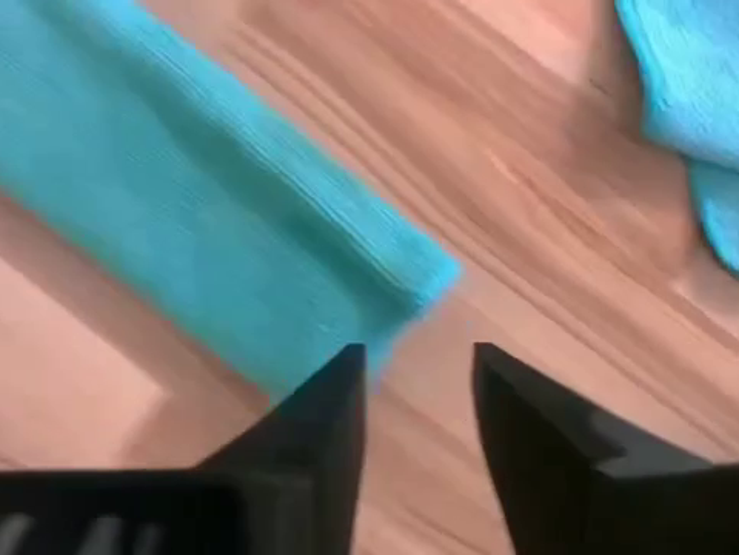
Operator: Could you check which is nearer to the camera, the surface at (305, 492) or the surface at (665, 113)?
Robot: surface at (305, 492)
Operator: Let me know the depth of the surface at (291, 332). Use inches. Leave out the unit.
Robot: 6.7
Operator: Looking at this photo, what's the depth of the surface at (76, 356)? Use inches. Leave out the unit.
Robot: 6.9
